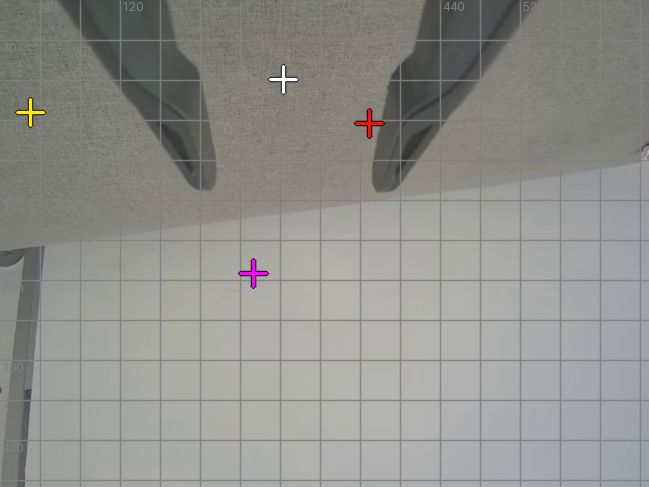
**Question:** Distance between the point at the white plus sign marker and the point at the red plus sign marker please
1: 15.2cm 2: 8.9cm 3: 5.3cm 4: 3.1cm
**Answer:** 2

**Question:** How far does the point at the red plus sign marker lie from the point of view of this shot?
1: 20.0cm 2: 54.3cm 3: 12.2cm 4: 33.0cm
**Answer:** 4

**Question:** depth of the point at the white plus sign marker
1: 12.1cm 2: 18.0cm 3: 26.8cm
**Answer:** 3

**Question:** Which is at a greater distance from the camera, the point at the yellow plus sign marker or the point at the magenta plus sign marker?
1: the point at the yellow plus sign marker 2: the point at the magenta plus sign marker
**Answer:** 2

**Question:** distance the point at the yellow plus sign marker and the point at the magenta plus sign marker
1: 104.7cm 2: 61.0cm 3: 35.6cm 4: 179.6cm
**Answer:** 3

